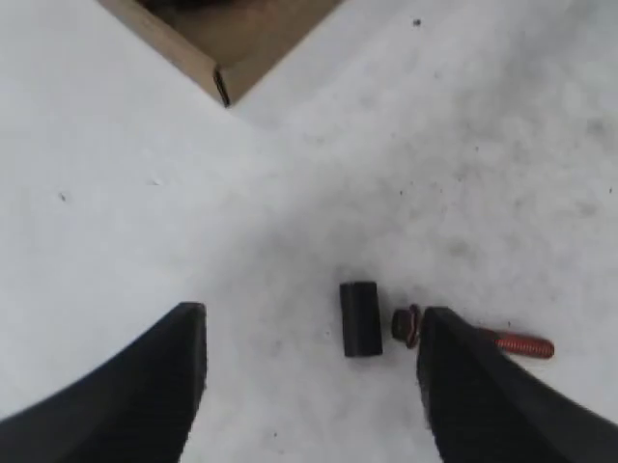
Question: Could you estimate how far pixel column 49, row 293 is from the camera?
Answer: From the lens, pixel column 49, row 293 is about 235 mm away.

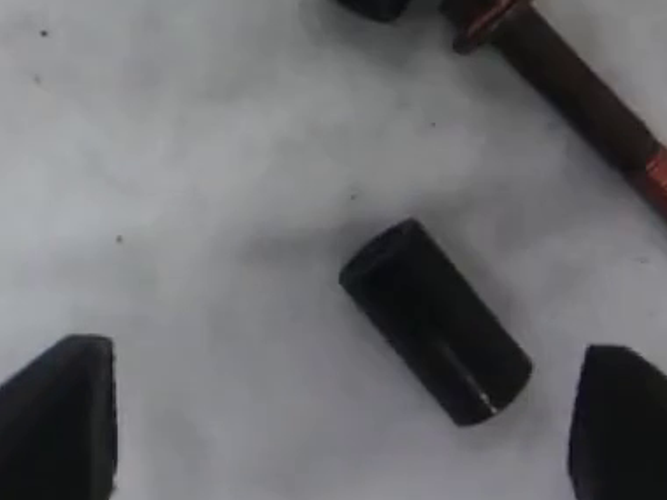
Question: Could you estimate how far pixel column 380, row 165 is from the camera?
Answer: From the lens, pixel column 380, row 165 is about 162 mm away.

